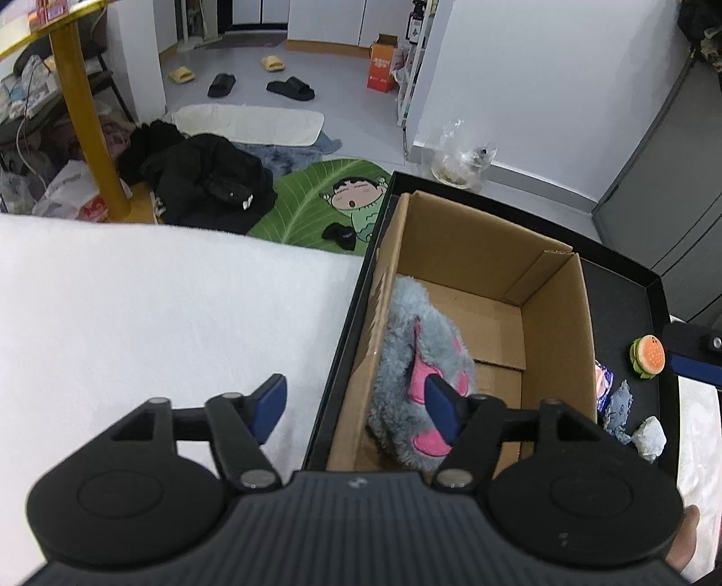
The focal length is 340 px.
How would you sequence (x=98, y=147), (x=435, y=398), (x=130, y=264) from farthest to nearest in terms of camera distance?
(x=98, y=147) → (x=130, y=264) → (x=435, y=398)

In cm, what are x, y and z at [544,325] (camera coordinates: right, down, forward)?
(16.2, 2.1, 25.5)

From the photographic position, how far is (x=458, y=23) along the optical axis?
2.325ft

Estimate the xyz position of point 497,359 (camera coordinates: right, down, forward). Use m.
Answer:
(0.124, 0.051, 0.271)

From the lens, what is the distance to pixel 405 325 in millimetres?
193

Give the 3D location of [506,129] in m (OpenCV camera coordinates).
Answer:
(0.548, -0.623, 1.011)

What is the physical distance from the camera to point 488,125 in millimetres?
1010

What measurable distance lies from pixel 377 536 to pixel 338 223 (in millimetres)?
940

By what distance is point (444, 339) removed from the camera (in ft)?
0.615

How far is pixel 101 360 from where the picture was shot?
22.8 cm

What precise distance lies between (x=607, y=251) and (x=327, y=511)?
0.447 meters

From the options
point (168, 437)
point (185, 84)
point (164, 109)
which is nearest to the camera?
point (168, 437)

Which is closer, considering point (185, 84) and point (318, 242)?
point (318, 242)

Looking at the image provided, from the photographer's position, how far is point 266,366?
25.4 centimetres

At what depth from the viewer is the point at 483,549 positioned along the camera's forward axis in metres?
0.040

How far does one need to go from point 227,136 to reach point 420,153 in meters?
0.737

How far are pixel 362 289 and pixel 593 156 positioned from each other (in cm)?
132.9

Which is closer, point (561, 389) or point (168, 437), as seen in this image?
point (168, 437)

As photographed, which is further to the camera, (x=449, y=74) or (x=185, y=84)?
(x=185, y=84)

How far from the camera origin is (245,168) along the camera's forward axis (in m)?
0.819

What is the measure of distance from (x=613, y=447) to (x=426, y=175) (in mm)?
1154

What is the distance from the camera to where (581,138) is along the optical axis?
95.3 cm

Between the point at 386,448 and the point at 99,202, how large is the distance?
101.3 cm
